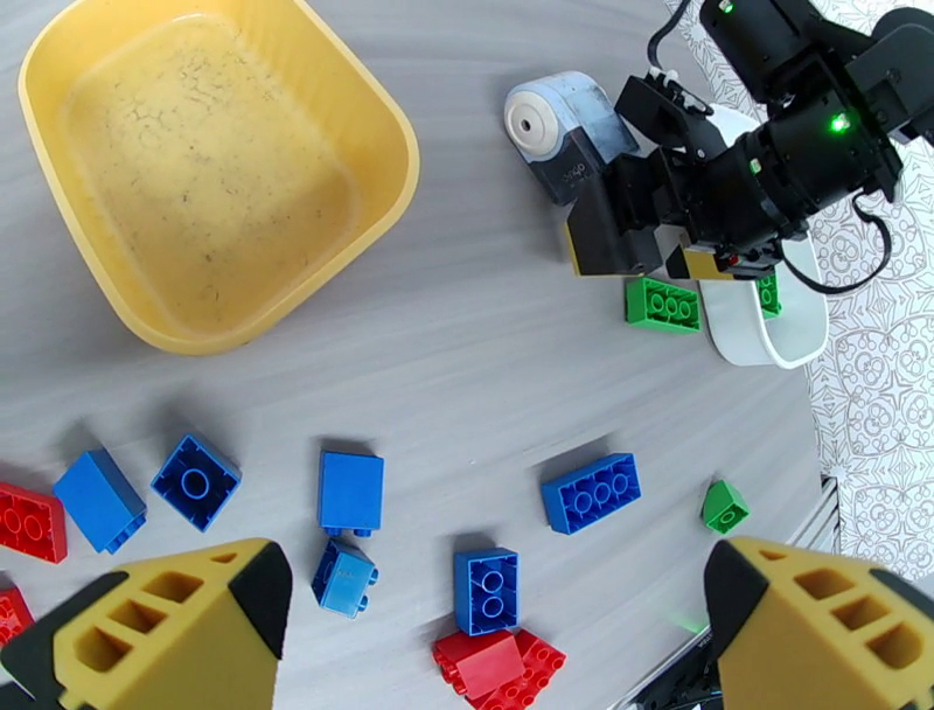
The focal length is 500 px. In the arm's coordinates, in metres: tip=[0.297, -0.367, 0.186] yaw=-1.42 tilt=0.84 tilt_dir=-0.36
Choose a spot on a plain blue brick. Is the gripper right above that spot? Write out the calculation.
Plain blue brick: at (350, 492)
Spot straight below the gripper: (332, 505)
Error right in the picture ≈ 0.010 m
Error up in the picture ≈ 0.007 m
Picture right, in the arm's axes = (cos(yaw), sin(yaw)) = (cos(-1.42), sin(-1.42)) = (0.150, -0.989)
Picture up, in the arm's axes = (-sin(yaw), cos(yaw)) = (0.989, 0.150)
Move = error right · picture right + error up · picture up = 0.010 · (0.150, -0.989) + 0.007 · (0.989, 0.150) = (0.008, -0.009) m
New position = tip + move = (0.297, -0.367) + (0.008, -0.009) = (0.305, -0.376) m
Distance to move = √(0.008² + (-0.009)²) = 0.012 m
Lined up (within 0.02 m)? 0.012 < 0.02, so yes
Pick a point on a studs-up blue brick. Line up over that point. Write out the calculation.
Studs-up blue brick: at (486, 591)
Spot straight below the gripper: (332, 505)
Error right in the picture ≈ 0.085 m
Error up in the picture ≈ -0.052 m
Picture right, in the arm's axes = (cos(yaw), sin(yaw)) = (cos(-1.42), sin(-1.42)) = (0.150, -0.989)
Picture up, in the arm's axes = (-sin(yaw), cos(yaw)) = (0.989, 0.150)
Move = error right · picture right + error up · picture up = 0.085 · (0.150, -0.989) + (-0.052) · (0.989, 0.150) = (-0.039, -0.092) m
New position = tip + move = (0.297, -0.367) + (-0.039, -0.092) = (0.258, -0.459) m
Distance to move = √((-0.039)² + (-0.092)²) = 0.100 m
Lined up before the move (within 0.02 m)? 0.100 ≥ 0.02, so no
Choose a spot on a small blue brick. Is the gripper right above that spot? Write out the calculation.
Small blue brick: at (343, 577)
Spot straight below the gripper: (332, 505)
Error right in the picture ≈ 0.002 m
Error up in the picture ≈ -0.035 m
Picture right, in the arm's axes = (cos(yaw), sin(yaw)) = (cos(-1.42), sin(-1.42)) = (0.150, -0.989)
Picture up, in the arm's axes = (-sin(yaw), cos(yaw)) = (0.989, 0.150)
Move = error right · picture right + error up · picture up = 0.002 · (0.150, -0.989) + (-0.035) · (0.989, 0.150) = (-0.034, -0.007) m
New position = tip + move = (0.297, -0.367) + (-0.034, -0.007) = (0.263, -0.374) m
Distance to move = √((-0.034)² + (-0.007)²) = 0.035 m
Lined up (within 0.02 m)? 0.035 ≥ 0.02, so no
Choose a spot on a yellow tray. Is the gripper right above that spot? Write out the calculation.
Yellow tray: at (222, 174)
Spot straight below the gripper: (332, 505)
Error right in the picture ≈ -0.078 m
Error up in the picture ≈ 0.171 m
Picture right, in the arm's axes = (cos(yaw), sin(yaw)) = (cos(-1.42), sin(-1.42)) = (0.150, -0.989)
Picture up, in the arm's axes = (-sin(yaw), cos(yaw)) = (0.989, 0.150)
Move = error right · picture right + error up · picture up = -0.078 · (0.150, -0.989) + 0.171 · (0.989, 0.150) = (0.157, 0.103) m
New position = tip + move = (0.297, -0.367) + (0.157, 0.103) = (0.454, -0.264) m
Distance to move = √(0.157² + 0.103²) = 0.188 m
Lined up (within 0.02 m)? 0.188 ≥ 0.02, so no
